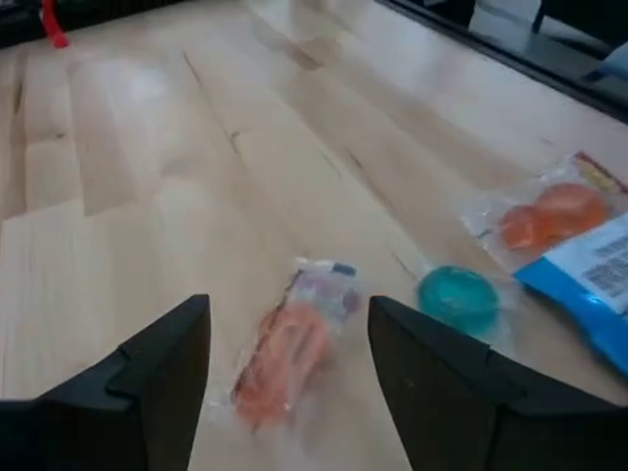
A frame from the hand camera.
After a pan to centre the green sweet at x=458, y=295 that goes twice as far as needed, on which side of centre does the green sweet at x=458, y=295 end up, right or left?
Left
If this photo were printed as a transparency, would the green sweet at x=458, y=295 appear on the right or left when viewed face-up?
Right
If you reflected this image in a mirror held along its side edge, would the reflection show the orange sweet at x=548, y=217 to the right or left of the small orange wrapped candy at x=280, y=356?
Left
Suppose the picture is reflected across a vertical line. Would the orange sweet at x=548, y=217 then sit to the left or right of the small orange wrapped candy at x=280, y=356?
Left
